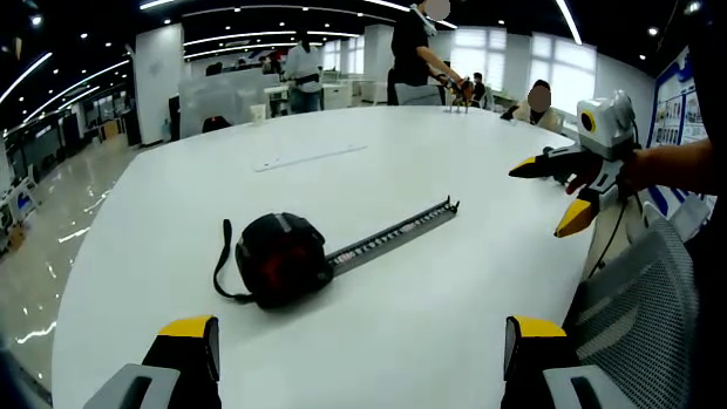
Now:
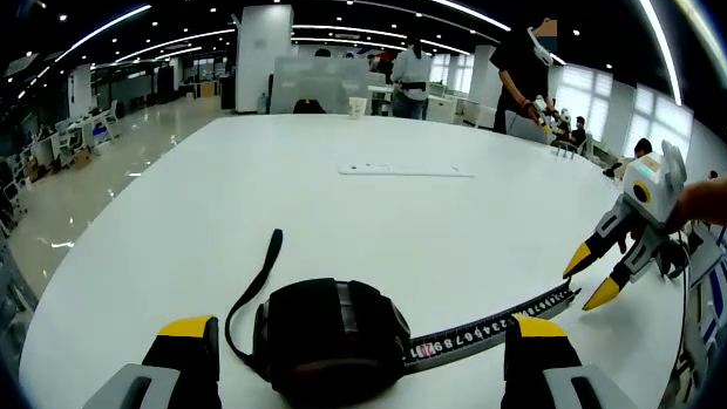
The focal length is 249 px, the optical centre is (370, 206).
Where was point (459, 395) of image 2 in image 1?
[379, 283]
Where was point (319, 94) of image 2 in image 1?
[220, 108]
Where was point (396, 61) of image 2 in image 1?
[288, 58]
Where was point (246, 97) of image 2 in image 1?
[150, 128]
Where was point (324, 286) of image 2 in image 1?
[269, 217]
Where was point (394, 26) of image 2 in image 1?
[282, 24]
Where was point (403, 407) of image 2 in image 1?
[343, 298]
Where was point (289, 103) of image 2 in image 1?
[195, 124]
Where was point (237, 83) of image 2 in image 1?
[139, 116]
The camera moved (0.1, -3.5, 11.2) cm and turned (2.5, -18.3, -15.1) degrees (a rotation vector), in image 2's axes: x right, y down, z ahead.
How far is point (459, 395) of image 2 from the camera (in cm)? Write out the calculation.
Same point in image 1: (379, 283)
Lens distortion: too large to triangulate
Depth: about 13.8 cm
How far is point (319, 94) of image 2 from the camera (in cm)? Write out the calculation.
Same point in image 1: (220, 108)
Lens distortion: too large to triangulate
Depth: about 102.2 cm
